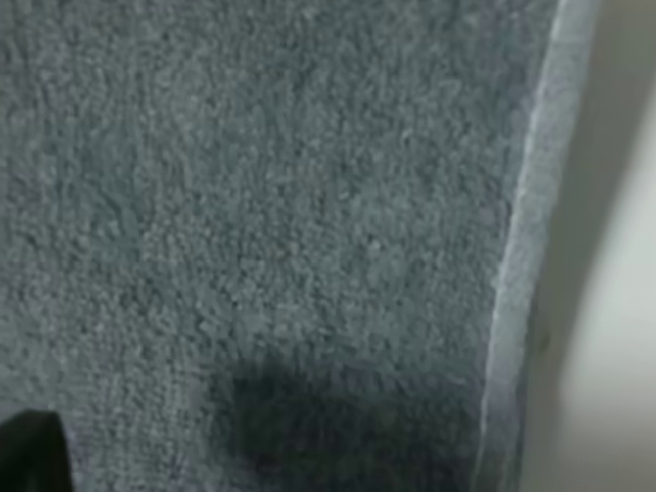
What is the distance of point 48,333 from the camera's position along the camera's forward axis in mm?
146

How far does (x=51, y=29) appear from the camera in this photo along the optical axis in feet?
0.43

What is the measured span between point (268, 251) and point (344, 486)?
0.135 ft

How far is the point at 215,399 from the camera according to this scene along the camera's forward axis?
0.14 metres

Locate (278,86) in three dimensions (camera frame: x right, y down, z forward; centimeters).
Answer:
(-0.7, -2.3, 12.8)

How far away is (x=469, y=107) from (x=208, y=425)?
67 mm

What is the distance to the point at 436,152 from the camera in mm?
125

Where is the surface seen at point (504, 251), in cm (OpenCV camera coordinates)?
(2.5, 0.1, 12.7)

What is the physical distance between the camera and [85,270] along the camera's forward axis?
0.14 meters

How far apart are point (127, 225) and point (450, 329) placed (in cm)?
5.2

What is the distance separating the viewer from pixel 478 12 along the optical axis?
11.9cm

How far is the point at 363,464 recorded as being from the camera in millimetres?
143

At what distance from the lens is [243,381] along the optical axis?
14.3 cm

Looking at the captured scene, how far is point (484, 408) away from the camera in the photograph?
5.37 inches

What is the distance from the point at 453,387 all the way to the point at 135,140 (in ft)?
0.20

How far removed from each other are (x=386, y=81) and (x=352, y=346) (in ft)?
0.14

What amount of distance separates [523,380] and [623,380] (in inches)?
0.83

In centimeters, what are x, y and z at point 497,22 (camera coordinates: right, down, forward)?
(2.3, -3.0, 11.8)
